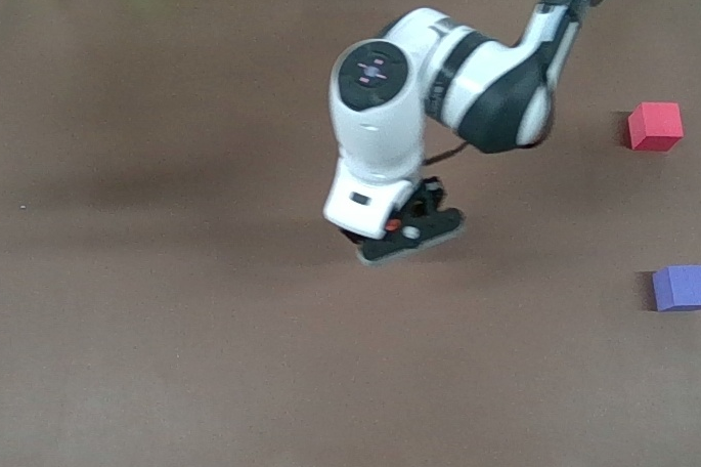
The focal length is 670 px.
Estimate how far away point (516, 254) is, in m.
1.088
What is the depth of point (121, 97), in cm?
120.6
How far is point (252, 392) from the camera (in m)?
1.023
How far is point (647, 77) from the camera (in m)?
1.201
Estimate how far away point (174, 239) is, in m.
1.112
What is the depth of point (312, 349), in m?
1.043
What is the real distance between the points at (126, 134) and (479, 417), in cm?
74.5
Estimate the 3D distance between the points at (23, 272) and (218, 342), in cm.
34.4
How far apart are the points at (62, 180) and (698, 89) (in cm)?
111.5
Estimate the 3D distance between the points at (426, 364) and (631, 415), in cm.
31.0
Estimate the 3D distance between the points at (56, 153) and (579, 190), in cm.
89.5
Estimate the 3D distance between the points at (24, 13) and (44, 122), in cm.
23.9
